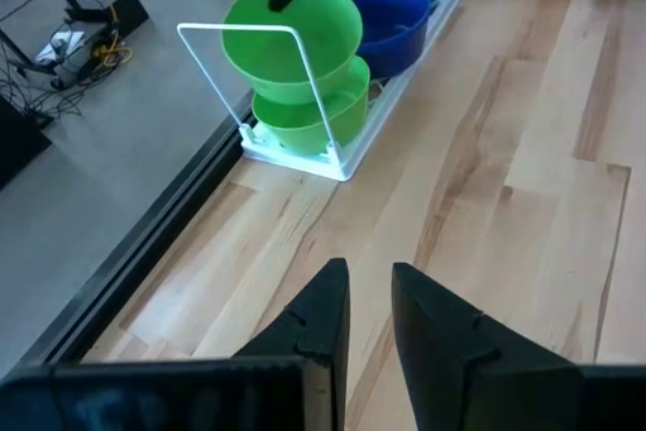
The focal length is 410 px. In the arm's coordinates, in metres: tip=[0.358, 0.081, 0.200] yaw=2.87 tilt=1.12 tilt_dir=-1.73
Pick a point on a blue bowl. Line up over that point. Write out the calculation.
Blue bowl: pixel (392, 6)
Spot straight below the gripper: below the image
Offset right in the image ≈ 0.031 m
Offset up in the image ≈ 0.431 m
Image right, in the arm's axes = (cos(yaw), sin(yaw)) = (cos(2.87), sin(2.87)) = (-0.963, 0.268)
Image up, in the arm's axes = (-sin(yaw), cos(yaw)) = (-0.268, -0.963)
Move = offset right × image right + offset up × image up = 0.031 × (-0.963, 0.268) + 0.431 × (-0.268, -0.963) = (-0.145, -0.407) m
Target = tip + move = (0.358, 0.081) + (-0.145, -0.407) = (0.213, -0.326) m
Distance to move = √((-0.145)² + (-0.407)²) = 0.432 m
Lined up before the move (within 0.02 m)? 0.432 ≥ 0.02, so no
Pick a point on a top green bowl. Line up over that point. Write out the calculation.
Top green bowl: pixel (323, 14)
Spot straight below the gripper: below the image
Offset right in the image ≈ -0.033 m
Offset up in the image ≈ 0.299 m
Image right, in the arm's axes = (cos(yaw), sin(yaw)) = (cos(2.87), sin(2.87)) = (-0.963, 0.268)
Image up, in the arm's axes = (-sin(yaw), cos(yaw)) = (-0.268, -0.963)
Move = offset right × image right + offset up × image up = -0.033 × (-0.963, 0.268) + 0.299 × (-0.268, -0.963) = (-0.048, -0.297) m
Target = tip + move = (0.358, 0.081) + (-0.048, -0.297) = (0.310, -0.216) m
Distance to move = √((-0.048)² + (-0.297)²) = 0.301 m
Lined up before the move (within 0.02 m)? 0.301 ≥ 0.02, so no
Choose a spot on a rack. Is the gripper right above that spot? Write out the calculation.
Rack: pixel (334, 164)
Spot straight below the gripper: below the image
Offset right in the image ≈ -0.048 m
Offset up in the image ≈ 0.234 m
Image right, in the arm's axes = (cos(yaw), sin(yaw)) = (cos(2.87), sin(2.87)) = (-0.963, 0.268)
Image up, in the arm's axes = (-sin(yaw), cos(yaw)) = (-0.268, -0.963)
Move = offset right × image right + offset up × image up = -0.048 × (-0.963, 0.268) + 0.234 × (-0.268, -0.963) = (-0.016, -0.238) m
Target = tip + move = (0.358, 0.081) + (-0.016, -0.238) = (0.342, -0.157) m
Distance to move = √((-0.016)² + (-0.238)²) = 0.239 m
Lined up (within 0.02 m)? 0.239 ≥ 0.02, so no
